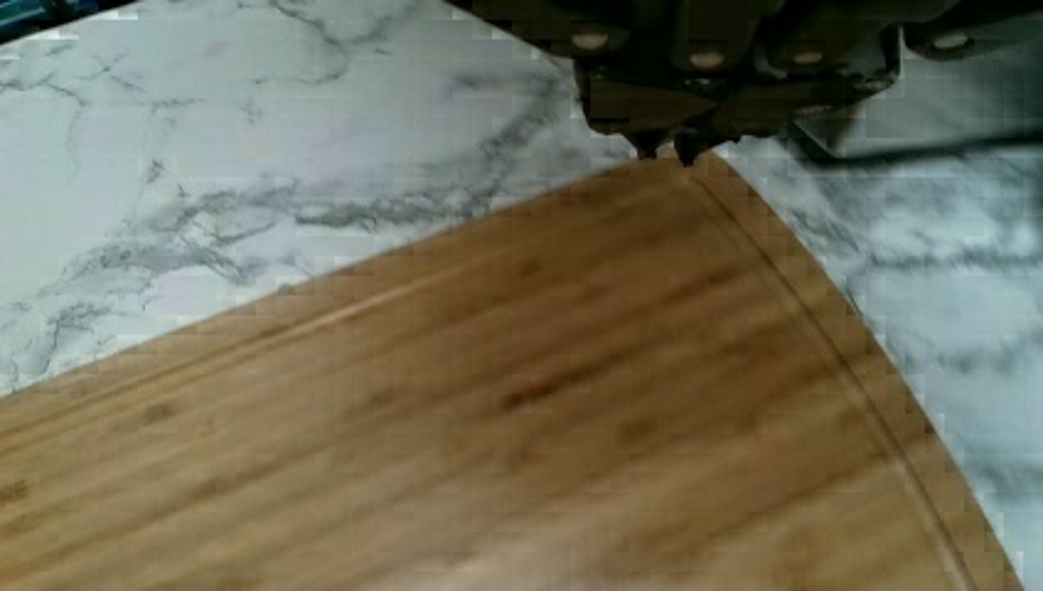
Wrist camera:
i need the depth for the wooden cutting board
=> The wooden cutting board has a depth from the camera of 30.7 centimetres.
